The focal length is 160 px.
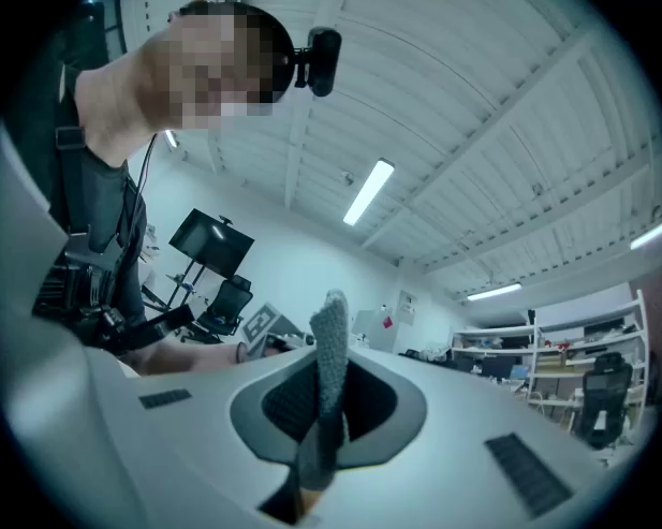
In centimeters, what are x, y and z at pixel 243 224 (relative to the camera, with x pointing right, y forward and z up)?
(-157.8, 267.0, 70.9)

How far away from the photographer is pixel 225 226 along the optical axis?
232.2cm

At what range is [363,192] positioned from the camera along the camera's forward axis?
1.821 m

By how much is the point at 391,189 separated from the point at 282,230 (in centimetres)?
194.7

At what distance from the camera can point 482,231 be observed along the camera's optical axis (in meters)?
1.950

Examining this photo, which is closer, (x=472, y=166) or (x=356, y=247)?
(x=472, y=166)

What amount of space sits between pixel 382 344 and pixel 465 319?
2.878m

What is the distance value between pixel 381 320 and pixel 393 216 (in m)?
1.635

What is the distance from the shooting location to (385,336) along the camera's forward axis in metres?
2.357

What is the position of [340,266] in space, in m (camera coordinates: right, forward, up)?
(0.178, 2.984, -0.040)

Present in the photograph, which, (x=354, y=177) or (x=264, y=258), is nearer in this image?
(x=354, y=177)

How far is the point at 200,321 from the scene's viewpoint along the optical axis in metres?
1.696

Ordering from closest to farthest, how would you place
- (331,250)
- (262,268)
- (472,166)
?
(472,166)
(262,268)
(331,250)

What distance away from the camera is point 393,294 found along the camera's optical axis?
10.143 ft

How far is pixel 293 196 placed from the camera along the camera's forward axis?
2816mm

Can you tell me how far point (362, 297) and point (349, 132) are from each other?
8.345ft

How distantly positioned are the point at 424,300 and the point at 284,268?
2.931 meters

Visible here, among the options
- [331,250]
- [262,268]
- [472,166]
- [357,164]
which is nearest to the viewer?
[472,166]

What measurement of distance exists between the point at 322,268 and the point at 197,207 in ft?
8.550

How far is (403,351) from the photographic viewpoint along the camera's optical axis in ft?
8.774

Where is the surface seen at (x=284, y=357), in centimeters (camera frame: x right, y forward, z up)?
(-2.6, 8.3, -5.3)

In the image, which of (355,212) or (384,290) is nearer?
(355,212)

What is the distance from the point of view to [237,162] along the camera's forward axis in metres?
2.451
